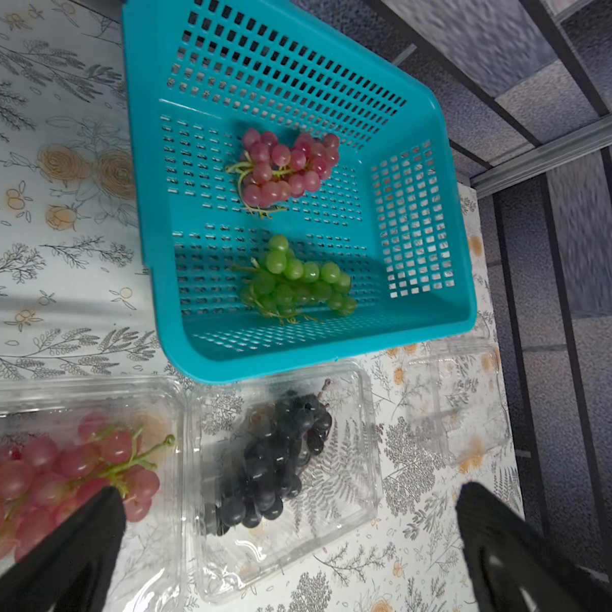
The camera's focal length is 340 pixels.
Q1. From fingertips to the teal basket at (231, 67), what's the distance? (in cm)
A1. Something like 32.0 centimetres.

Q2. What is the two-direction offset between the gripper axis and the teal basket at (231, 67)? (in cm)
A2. Shift 4.7 centimetres to the left and 12.5 centimetres up.

